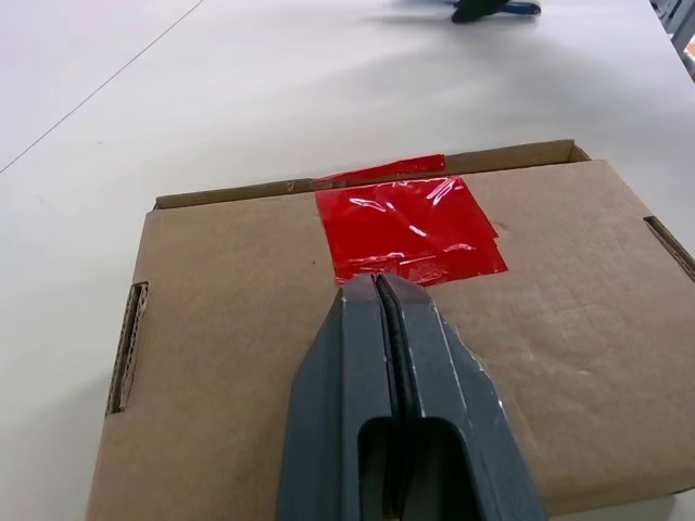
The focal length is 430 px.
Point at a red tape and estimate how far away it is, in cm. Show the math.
Position in the image: (409, 226)
Opposite edges: (328, 243), (490, 223)
Size in the image = sqrt((490 - 328)^2 + (243 - 223)^2) = 163 px
Physical size ≈ 4.6 cm
Depth = focal length * physical size / size in the image = 430 * 4.6 / 163 = 12.1 cm
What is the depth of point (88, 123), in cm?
27.3
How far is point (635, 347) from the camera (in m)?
0.096
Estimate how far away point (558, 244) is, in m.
0.116
